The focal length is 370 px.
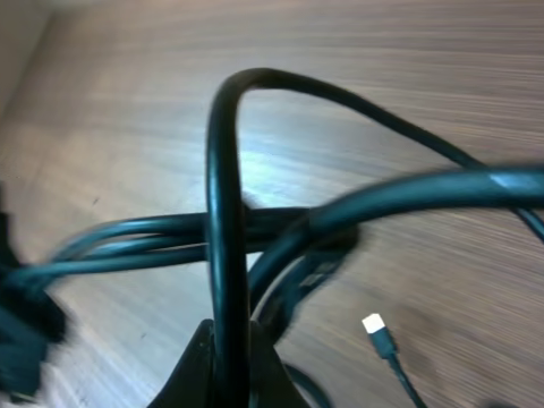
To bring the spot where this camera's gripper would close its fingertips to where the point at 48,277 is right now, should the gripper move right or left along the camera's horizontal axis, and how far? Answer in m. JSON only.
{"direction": "left", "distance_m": 0.080}

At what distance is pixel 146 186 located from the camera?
0.485 m

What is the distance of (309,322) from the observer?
1.109 feet

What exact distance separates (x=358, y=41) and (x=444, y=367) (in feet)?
1.041

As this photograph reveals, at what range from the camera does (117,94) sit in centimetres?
58.0

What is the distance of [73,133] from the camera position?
61.1 cm

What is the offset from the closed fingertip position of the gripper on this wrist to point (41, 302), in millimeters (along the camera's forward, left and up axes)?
(46, 84, -6)

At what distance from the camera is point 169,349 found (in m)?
0.395

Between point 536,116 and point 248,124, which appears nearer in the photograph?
point 536,116

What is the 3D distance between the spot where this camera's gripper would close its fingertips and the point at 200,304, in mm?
317

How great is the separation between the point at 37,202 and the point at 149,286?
32.6cm

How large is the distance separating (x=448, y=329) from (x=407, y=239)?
0.074 metres

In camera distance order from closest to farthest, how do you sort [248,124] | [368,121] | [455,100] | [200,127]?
1. [455,100]
2. [368,121]
3. [248,124]
4. [200,127]

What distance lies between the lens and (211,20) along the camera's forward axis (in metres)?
0.521

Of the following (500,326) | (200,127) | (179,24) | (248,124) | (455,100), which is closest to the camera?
(500,326)

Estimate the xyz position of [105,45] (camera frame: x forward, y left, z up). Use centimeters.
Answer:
(64.1, 30.4, 29.0)

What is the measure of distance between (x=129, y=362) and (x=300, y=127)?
333mm

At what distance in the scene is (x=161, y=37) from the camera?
22.31 inches

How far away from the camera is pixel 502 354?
27.4cm

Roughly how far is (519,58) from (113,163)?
1.615 feet

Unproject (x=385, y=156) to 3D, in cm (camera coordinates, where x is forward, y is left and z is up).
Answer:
(35.1, -10.4, 4.3)

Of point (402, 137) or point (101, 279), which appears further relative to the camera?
point (101, 279)

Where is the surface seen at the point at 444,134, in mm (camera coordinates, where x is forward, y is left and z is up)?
(334, -148, 60)

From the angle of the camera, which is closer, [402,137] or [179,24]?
[402,137]

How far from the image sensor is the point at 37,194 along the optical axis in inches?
23.95

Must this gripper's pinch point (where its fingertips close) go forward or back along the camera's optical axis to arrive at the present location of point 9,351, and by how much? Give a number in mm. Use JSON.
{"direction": "forward", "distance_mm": 42}

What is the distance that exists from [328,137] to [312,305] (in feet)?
0.548
